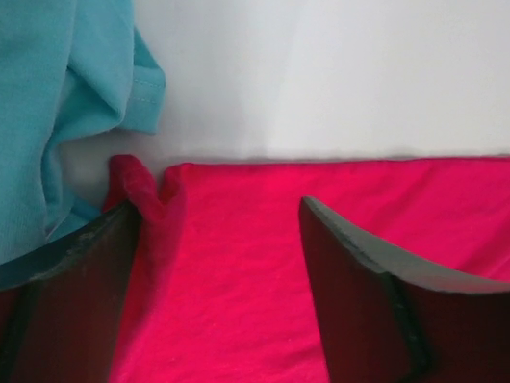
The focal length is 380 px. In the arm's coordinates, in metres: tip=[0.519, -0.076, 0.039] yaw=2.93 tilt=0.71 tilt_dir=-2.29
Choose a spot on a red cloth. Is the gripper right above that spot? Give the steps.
Red cloth: at (219, 314)
Going straight down, the gripper lands at: (196, 184)
Offset right in the image ≈ 0.012 m
Offset up in the image ≈ -0.075 m
Image right, in the arm's axes = (cos(yaw), sin(yaw)) = (cos(2.93), sin(2.93)) = (-0.978, 0.210)
Image up, in the arm's axes = (-sin(yaw), cos(yaw)) = (-0.210, -0.978)
Move = offset right · image right + offset up · image up = 0.012 · (-0.978, 0.210) + (-0.075) · (-0.210, -0.978) = (0.004, 0.076) m
Target = tip + move = (0.519, -0.076) + (0.004, 0.076) = (0.523, 0.000) m
Distance to move = √(0.004² + 0.076²) = 0.076 m
Lined up (within 0.02 m)? 0.076 ≥ 0.02, so no
